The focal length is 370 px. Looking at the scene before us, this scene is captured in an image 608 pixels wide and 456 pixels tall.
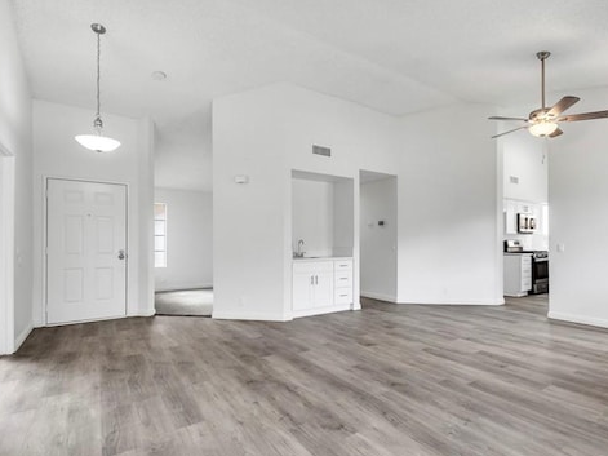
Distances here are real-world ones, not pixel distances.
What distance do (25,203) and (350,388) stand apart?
458 centimetres

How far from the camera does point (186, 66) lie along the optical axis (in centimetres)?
482

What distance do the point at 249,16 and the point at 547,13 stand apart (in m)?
2.82

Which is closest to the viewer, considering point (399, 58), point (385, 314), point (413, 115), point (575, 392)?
point (575, 392)

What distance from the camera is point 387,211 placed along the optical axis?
692 centimetres

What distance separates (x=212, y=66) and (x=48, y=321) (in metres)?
4.13

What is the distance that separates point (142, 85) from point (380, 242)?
457cm

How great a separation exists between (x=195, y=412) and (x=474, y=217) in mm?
5309

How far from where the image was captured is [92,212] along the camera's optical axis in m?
5.94

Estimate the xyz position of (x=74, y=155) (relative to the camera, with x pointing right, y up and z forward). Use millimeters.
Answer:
(-3266, 1029, 5837)

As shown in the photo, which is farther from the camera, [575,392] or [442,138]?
[442,138]

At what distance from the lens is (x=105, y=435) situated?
2.30 m

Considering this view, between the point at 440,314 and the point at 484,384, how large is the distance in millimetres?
2745

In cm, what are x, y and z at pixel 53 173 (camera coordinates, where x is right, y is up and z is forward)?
(-347, 75, 571)

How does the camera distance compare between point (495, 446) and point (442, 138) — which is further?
point (442, 138)

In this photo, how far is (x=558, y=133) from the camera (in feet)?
13.5

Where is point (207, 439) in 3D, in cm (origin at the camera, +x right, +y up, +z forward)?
(-55, -123, 217)

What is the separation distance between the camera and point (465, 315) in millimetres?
5283

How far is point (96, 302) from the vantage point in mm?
5861

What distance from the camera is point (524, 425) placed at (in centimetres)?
210

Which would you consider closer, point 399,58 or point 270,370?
point 270,370

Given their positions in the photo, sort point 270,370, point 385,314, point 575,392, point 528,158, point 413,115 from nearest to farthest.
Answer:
point 575,392, point 270,370, point 385,314, point 413,115, point 528,158

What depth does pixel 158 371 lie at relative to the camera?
343 cm
